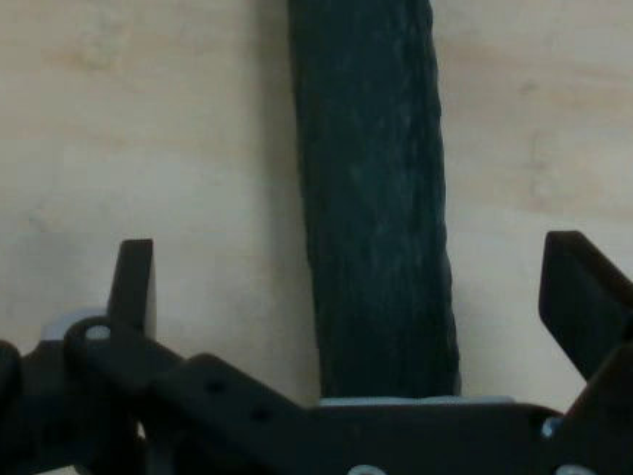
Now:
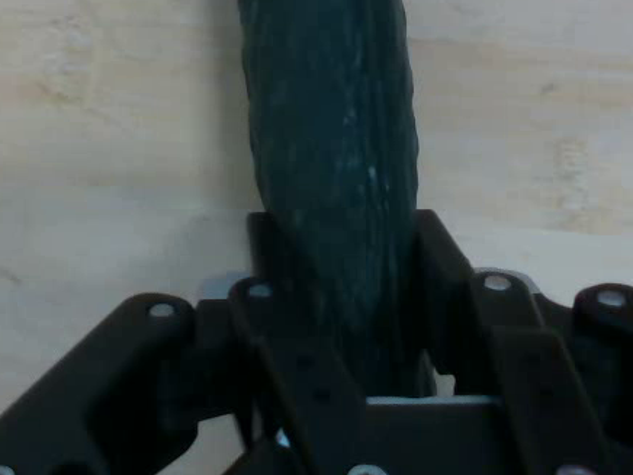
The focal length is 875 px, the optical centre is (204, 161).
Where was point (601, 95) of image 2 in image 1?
[573, 97]
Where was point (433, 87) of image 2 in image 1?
hidden
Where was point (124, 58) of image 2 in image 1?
[151, 35]
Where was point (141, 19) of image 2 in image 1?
[168, 2]
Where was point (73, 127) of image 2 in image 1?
[101, 93]
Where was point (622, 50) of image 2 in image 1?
[593, 59]
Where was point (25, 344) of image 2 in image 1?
[48, 284]
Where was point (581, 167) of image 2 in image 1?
[552, 159]
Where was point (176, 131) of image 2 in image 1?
[195, 103]
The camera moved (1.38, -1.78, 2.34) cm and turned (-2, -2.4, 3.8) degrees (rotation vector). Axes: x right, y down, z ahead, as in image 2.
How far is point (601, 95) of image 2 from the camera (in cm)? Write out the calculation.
Match in image 1: (573, 97)
Lens distortion: small
With the camera's turn undone = (573, 97) rotated by (2, 2.4, -3.8) degrees = (612, 39)
Parallax in y = 39 - 95 = -56 px
Pixels from centre = 39 - 161 = -122 px
Depth = (focal length · move down - pixels from centre · move ahead) / parallax = (875 · (-1.78) - (-122) · 2.34) / (-56) = (-1557.5 - (-285.48)) / (-56) = -1272.02 / (-56) = 22.7 cm
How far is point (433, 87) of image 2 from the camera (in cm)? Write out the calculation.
Match in image 1: hidden, so can't triangulate
Depth ≈ 23.1 cm
